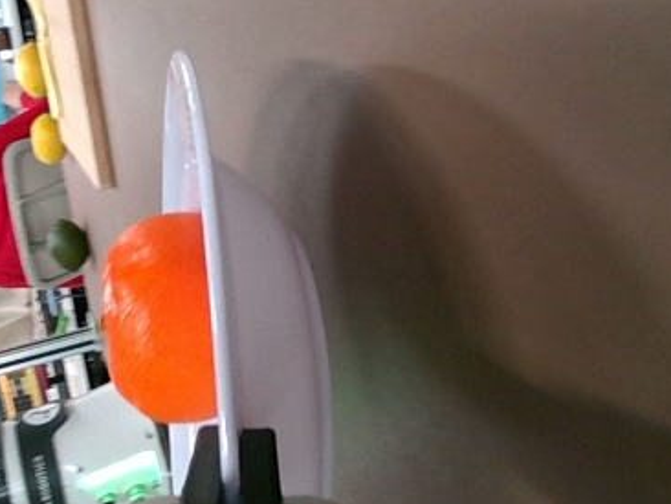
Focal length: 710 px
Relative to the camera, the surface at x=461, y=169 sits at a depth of 18.8 centimeters.
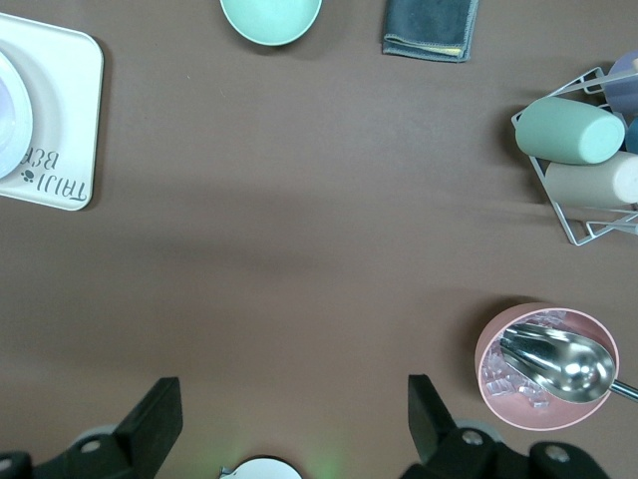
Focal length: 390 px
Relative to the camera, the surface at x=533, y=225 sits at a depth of 59.5 centimeters.
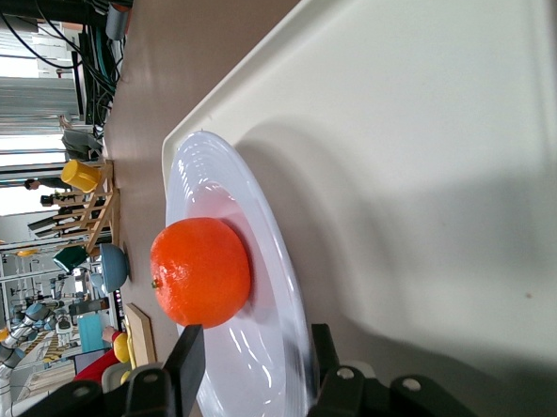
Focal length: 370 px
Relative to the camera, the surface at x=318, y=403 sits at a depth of 9.4 centimeters.
